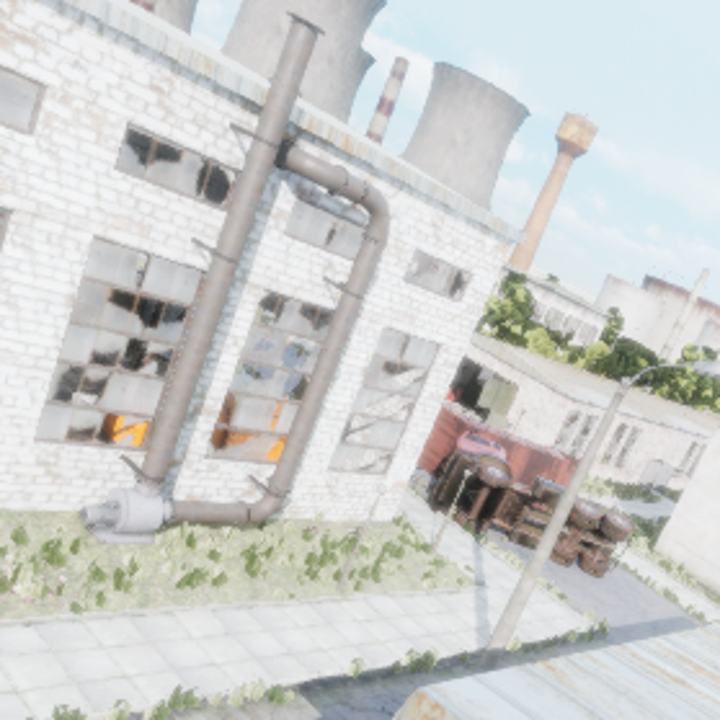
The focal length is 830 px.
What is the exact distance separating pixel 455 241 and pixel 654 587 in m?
18.9

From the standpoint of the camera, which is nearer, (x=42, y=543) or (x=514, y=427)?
(x=42, y=543)

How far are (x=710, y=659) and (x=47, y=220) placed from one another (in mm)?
17886

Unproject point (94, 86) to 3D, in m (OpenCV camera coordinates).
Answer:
(-5.05, -5.24, 19.81)

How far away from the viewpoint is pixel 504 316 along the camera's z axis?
67220 millimetres

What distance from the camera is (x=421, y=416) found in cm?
2956

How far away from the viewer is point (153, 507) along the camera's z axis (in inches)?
887

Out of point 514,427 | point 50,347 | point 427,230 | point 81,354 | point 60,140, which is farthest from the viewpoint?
point 514,427

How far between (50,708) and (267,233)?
12.7 m

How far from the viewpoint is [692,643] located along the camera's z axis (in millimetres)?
5570

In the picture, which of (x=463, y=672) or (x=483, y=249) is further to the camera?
(x=483, y=249)

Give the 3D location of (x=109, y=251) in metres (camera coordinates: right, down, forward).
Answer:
(-11.65, -4.72, 46.15)

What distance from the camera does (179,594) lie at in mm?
20528

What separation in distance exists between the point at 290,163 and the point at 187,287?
20350 millimetres

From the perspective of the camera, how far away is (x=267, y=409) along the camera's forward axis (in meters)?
29.7

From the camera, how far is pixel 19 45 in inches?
741

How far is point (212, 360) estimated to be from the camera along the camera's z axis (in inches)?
935

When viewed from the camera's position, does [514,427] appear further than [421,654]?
Yes

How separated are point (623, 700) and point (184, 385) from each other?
18697 millimetres

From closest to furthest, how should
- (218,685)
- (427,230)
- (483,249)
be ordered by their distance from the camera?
1. (218,685)
2. (427,230)
3. (483,249)

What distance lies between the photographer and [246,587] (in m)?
22.0

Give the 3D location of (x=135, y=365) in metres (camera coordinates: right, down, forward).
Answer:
(-7.31, 0.51, 31.08)

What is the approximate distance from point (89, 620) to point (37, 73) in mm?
10844
